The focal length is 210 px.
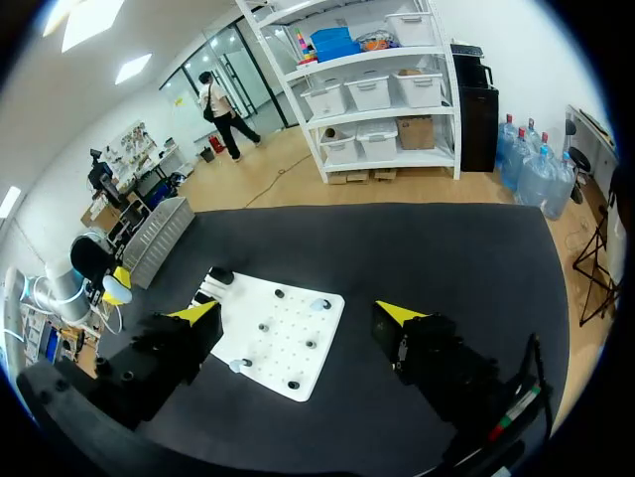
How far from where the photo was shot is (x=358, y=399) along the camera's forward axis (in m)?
0.183

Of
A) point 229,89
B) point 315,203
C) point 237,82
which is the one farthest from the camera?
point 229,89

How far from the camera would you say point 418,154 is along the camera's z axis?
4.552 ft

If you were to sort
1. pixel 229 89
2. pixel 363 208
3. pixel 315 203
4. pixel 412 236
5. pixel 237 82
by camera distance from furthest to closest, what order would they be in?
pixel 229 89 > pixel 237 82 > pixel 315 203 > pixel 363 208 > pixel 412 236

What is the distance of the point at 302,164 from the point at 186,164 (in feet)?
10.305

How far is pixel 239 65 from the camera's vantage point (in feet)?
8.349

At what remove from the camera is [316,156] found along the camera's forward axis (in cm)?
165.4

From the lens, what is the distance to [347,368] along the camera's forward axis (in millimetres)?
217

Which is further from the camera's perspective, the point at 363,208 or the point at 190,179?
the point at 190,179

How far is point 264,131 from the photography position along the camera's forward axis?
3544 millimetres

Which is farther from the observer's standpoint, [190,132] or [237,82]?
[190,132]

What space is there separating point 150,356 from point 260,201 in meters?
2.064

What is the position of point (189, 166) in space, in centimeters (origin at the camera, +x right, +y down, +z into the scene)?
(-251.8, -142.3, 392.1)

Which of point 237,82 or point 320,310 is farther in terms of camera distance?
point 237,82

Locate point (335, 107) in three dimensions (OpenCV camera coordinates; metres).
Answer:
(0.221, -0.882, 1.297)

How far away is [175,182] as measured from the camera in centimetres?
353.0

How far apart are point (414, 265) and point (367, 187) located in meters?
1.427

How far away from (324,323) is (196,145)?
5.184m

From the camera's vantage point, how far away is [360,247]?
33.3 centimetres

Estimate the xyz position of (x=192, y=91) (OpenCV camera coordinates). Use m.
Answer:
(-2.271, -2.844, 3.113)

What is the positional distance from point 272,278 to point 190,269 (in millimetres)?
253

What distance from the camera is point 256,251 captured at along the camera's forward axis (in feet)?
1.383

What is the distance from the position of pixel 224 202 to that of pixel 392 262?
2.361m
